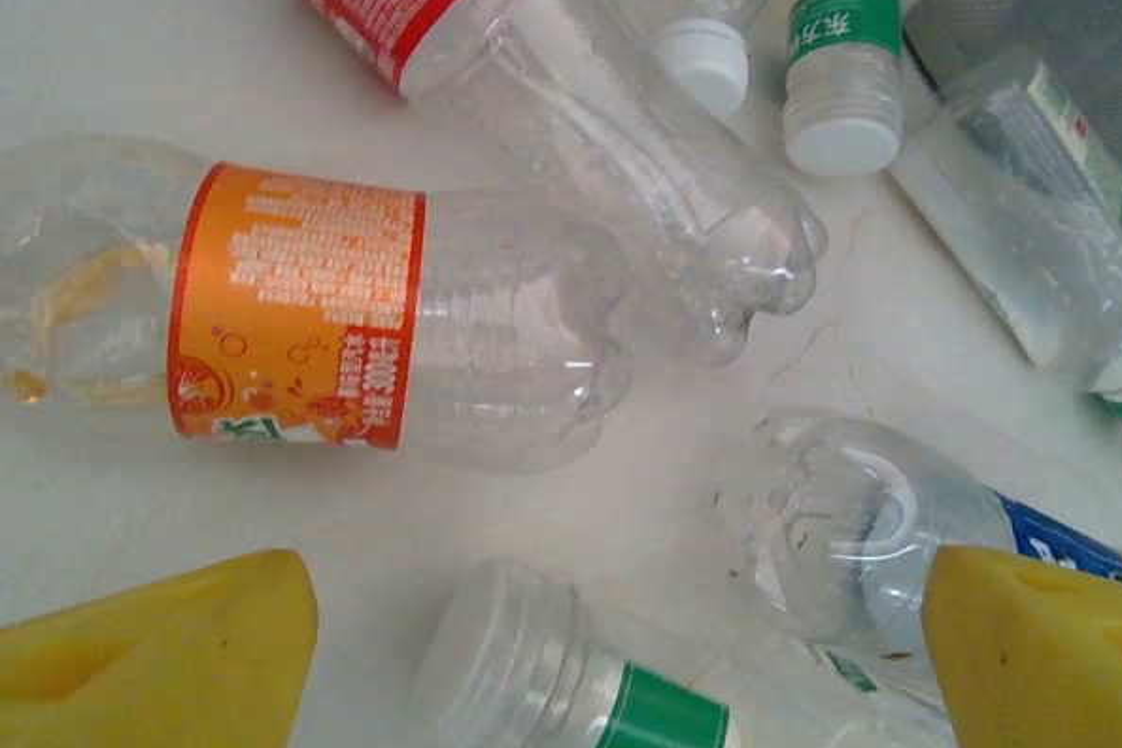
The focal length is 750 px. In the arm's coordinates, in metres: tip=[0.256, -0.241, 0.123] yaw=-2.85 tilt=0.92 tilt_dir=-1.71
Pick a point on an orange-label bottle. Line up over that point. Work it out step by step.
Orange-label bottle: at (295, 293)
Where the gripper would land: (411, 588)
Offset right in the image ≈ -0.039 m
Offset up in the image ≈ 0.049 m
Image right, in the arm's axes = (cos(yaw), sin(yaw)) = (cos(-2.85), sin(-2.85)) = (-0.958, -0.287)
Image up, in the arm's axes = (-sin(yaw), cos(yaw)) = (0.287, -0.958)
Move = offset right × image right + offset up × image up = -0.039 × (-0.958, -0.287) + 0.049 × (0.287, -0.958) = (0.051, -0.036) m
New position = tip + move = (0.256, -0.241) + (0.051, -0.036) = (0.307, -0.277) m
Length of the move = √(0.051² + (-0.036)²) = 0.062 m
Lined up before the move (within 0.02 m)? 0.062 ≥ 0.02, so no
